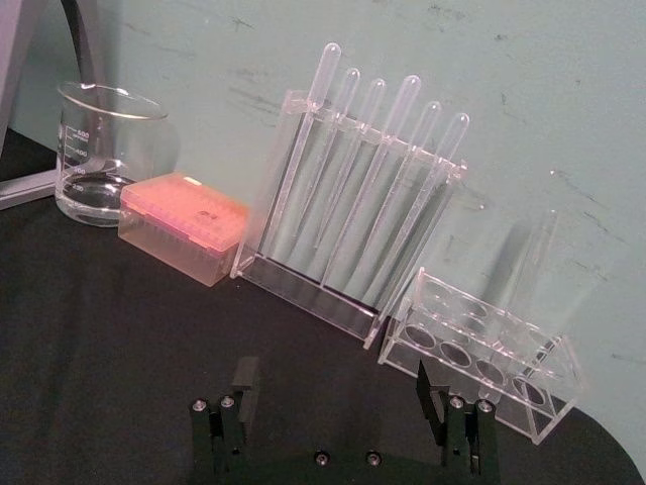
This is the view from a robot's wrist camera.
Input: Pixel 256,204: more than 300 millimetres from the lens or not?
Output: Yes.
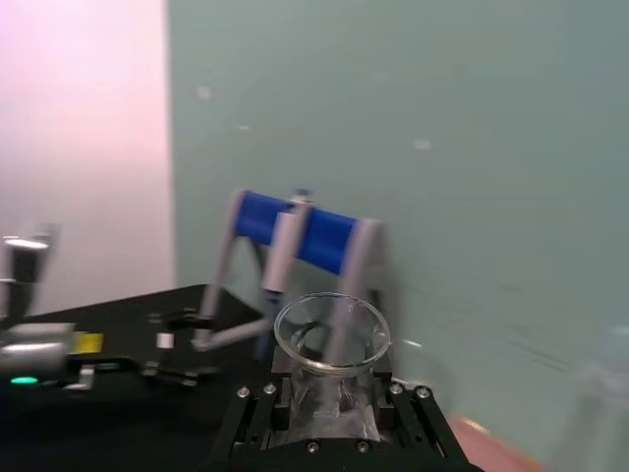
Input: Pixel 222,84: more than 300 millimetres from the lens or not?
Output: Yes.
